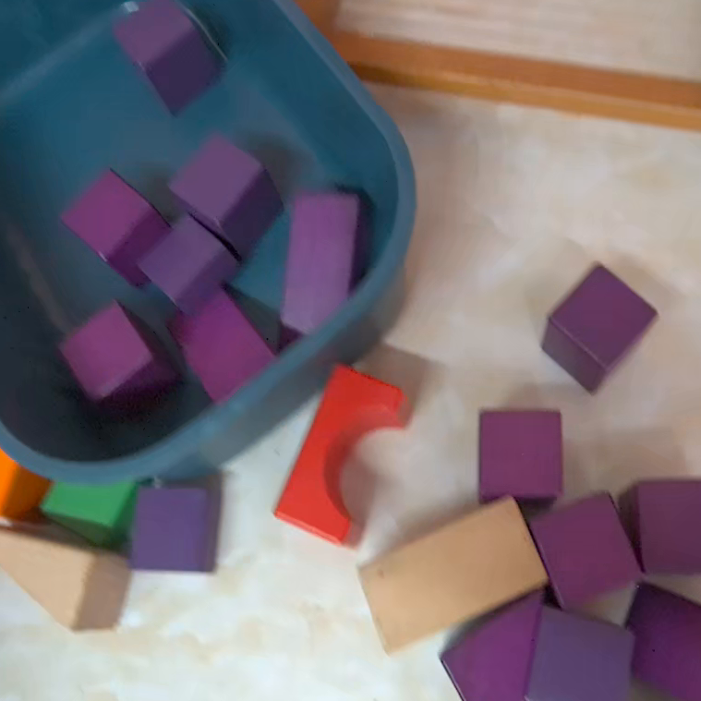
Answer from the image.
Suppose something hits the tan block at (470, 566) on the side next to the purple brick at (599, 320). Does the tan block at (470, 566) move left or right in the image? left
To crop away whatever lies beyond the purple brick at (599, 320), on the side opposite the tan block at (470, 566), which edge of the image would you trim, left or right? right
